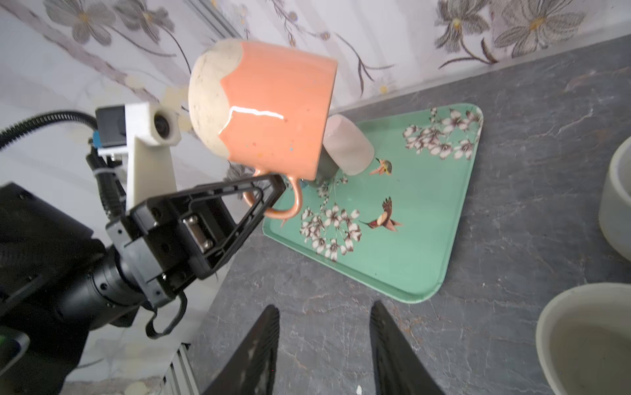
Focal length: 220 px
40 centimetres forward along the gripper axis — would that still leave it short of the green tray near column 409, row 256? Answer yes or no.
=> no
Gripper aimed at the orange mug, within 4 centimetres? Answer yes or no.
=> no
How far is the frosted tumbler from my fingertips? Roughly is fine. Spell it out.
=> thirty-six centimetres
can u tell if the green tray is left or right of gripper
=> right
gripper pushed 4 centimetres where it points... still short of the orange mug? Answer yes or no.
=> yes
